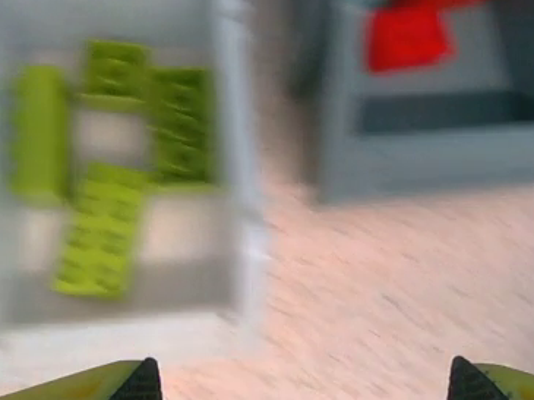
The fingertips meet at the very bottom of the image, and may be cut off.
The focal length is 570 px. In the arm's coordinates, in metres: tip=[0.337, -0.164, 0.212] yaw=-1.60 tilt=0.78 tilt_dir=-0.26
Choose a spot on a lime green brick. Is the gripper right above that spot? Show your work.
Lime green brick: at (40, 142)
Spot straight below the gripper: (217, 362)
Error right in the picture ≈ -0.089 m
Error up in the picture ≈ 0.096 m
Picture right, in the arm's axes = (cos(yaw), sin(yaw)) = (cos(-1.60), sin(-1.60)) = (-0.029, -1.000)
Picture up, in the arm's axes = (-sin(yaw), cos(yaw)) = (1.000, -0.029)
Move = error right × picture right + error up × picture up = -0.089 × (-0.029, -1.000) + 0.096 × (1.000, -0.029) = (0.099, 0.086) m
Target = tip + move = (0.337, -0.164) + (0.099, 0.086) = (0.436, -0.078) m
Length of the move = √(0.099² + 0.086²) = 0.131 m
Lined up (within 0.02 m)? 0.131 ≥ 0.02, so no
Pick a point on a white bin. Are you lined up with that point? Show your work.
White bin: at (27, 0)
Spot straight below the gripper: (217, 362)
Error right in the picture ≈ -0.098 m
Error up in the picture ≈ 0.157 m
Picture right, in the arm's axes = (cos(yaw), sin(yaw)) = (cos(-1.60), sin(-1.60)) = (-0.029, -1.000)
Picture up, in the arm's axes = (-sin(yaw), cos(yaw)) = (1.000, -0.029)
Move = error right × picture right + error up × picture up = -0.098 × (-0.029, -1.000) + 0.157 × (1.000, -0.029) = (0.160, 0.093) m
Target = tip + move = (0.337, -0.164) + (0.160, 0.093) = (0.497, -0.071) m
Length of the move = √(0.160² + 0.093²) = 0.185 m
Lined up (within 0.02 m)? 0.185 ≥ 0.02, so no
